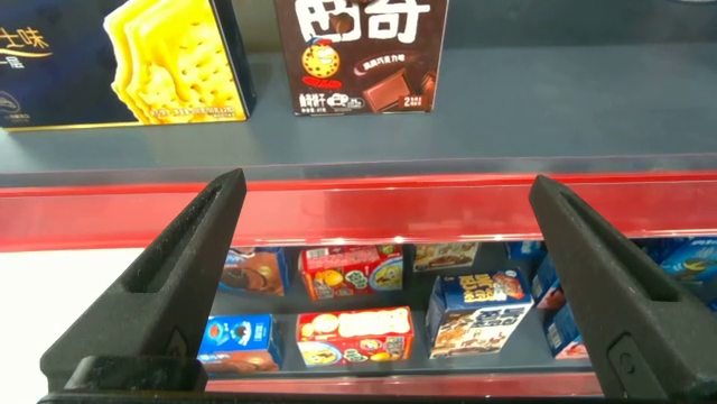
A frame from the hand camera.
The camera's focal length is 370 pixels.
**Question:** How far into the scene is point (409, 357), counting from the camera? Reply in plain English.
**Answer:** From where the picture was taken, point (409, 357) is about 54.9 centimetres away.

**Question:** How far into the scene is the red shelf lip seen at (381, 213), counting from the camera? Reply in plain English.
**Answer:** From where the picture was taken, the red shelf lip seen at (381, 213) is about 20.8 centimetres away.

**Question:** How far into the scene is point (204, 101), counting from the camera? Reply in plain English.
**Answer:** From where the picture was taken, point (204, 101) is about 22.5 centimetres away.

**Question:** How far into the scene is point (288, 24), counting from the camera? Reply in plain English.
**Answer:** From where the picture was taken, point (288, 24) is about 19.2 centimetres away.

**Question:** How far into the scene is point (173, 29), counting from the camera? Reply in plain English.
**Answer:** From where the picture was taken, point (173, 29) is about 19.3 centimetres away.

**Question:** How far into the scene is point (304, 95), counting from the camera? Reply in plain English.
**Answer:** From where the picture was taken, point (304, 95) is about 22.4 centimetres away.

